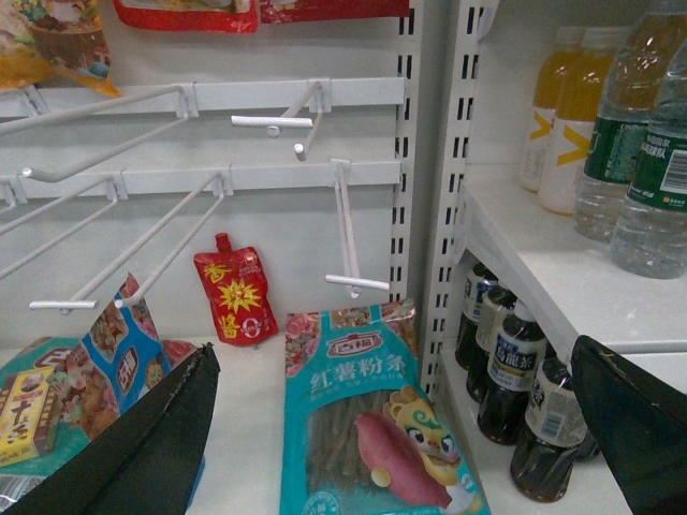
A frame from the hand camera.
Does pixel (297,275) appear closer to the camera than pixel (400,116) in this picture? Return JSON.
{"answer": false}

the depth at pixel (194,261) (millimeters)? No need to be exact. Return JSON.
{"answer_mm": 607}

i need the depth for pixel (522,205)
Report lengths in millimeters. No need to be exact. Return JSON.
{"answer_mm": 507}

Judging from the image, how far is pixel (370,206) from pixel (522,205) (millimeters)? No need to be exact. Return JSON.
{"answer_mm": 198}

